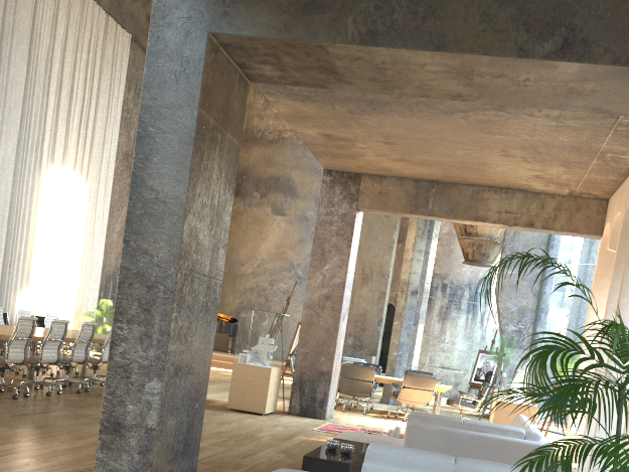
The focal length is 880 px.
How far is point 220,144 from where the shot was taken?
7020 mm

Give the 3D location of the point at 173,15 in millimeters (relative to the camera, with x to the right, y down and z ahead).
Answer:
(-988, -1505, 6578)

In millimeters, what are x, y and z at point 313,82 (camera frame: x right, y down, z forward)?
(-12, -1178, 7324)

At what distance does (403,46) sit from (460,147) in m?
5.33

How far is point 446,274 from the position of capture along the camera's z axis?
27.0m

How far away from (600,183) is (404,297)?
7.92 meters

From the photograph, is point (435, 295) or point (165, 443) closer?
point (165, 443)

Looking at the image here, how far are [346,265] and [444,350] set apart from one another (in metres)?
13.5

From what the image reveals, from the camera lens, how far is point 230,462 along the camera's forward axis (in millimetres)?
8100

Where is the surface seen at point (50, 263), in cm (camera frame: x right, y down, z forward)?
(-654, 66, 2207)

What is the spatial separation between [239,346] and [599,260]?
86.6ft

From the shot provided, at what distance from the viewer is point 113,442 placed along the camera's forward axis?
626 centimetres

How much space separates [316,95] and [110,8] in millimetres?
16201

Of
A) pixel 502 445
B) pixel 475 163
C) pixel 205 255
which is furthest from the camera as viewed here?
pixel 475 163

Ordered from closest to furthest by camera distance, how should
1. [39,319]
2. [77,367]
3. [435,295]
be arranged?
[77,367] < [39,319] < [435,295]

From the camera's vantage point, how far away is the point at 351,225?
1400 centimetres

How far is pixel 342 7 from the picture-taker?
6363mm

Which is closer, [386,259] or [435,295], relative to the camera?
[386,259]

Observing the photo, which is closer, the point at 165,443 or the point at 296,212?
the point at 165,443

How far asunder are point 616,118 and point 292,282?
1919 centimetres

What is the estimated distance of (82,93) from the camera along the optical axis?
22981 millimetres

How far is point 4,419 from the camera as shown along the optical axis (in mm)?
8775

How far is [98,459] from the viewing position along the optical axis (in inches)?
246
